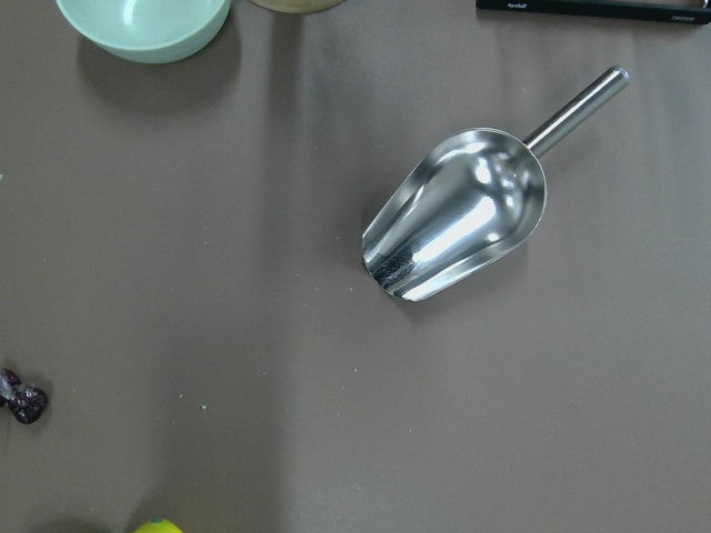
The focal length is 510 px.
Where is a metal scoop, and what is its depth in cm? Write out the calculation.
Position in the image: (470, 202)
Edges: (473, 129), (531, 231)
Size in the image = sqrt((531 - 473)^2 + (231 - 129)^2) = 117 px
Real size ≈ 8.8 cm
Distance = focal length * real size / size in the image = 510 * 8.8 / 117 = 38.4 cm
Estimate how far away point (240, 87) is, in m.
0.431
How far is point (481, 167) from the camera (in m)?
0.397
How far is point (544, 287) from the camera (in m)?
0.412
